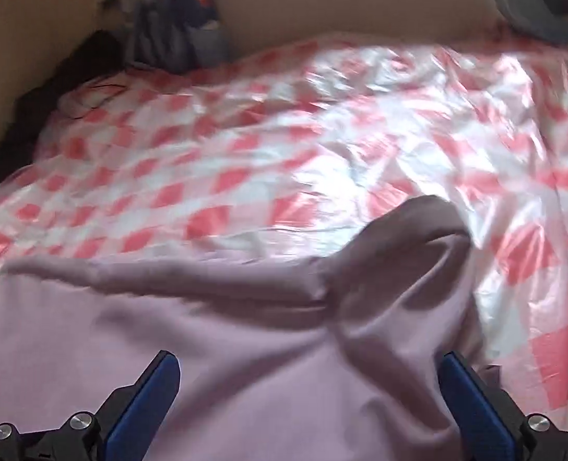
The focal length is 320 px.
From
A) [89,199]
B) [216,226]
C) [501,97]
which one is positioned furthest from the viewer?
[89,199]

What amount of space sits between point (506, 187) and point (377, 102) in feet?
1.109

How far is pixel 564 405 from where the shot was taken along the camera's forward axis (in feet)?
0.403

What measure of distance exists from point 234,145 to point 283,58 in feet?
1.453

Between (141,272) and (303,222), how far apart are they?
186 millimetres

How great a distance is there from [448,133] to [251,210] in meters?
0.322

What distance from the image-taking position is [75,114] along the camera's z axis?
2.473 ft

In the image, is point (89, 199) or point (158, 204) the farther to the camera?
point (89, 199)

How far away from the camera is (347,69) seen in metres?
0.673

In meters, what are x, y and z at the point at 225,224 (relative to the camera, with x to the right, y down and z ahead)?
(-0.073, -0.008, 0.396)

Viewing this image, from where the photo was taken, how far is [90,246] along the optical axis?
468mm

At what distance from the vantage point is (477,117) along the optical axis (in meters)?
0.465

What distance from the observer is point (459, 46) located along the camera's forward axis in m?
0.718

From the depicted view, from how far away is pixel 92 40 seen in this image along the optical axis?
873 millimetres

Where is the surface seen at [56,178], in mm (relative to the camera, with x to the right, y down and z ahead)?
(-589, -152, 677)

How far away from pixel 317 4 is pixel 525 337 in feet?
3.443

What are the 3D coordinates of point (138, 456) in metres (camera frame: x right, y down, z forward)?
(-0.044, 0.063, 0.069)

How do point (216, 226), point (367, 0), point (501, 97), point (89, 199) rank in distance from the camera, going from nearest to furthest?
point (216, 226)
point (501, 97)
point (89, 199)
point (367, 0)

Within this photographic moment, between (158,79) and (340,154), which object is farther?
(158,79)

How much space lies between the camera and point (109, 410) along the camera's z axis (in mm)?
72

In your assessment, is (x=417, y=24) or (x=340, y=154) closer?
(x=340, y=154)

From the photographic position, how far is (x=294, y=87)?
2.206 feet

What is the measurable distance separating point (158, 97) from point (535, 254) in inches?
34.37
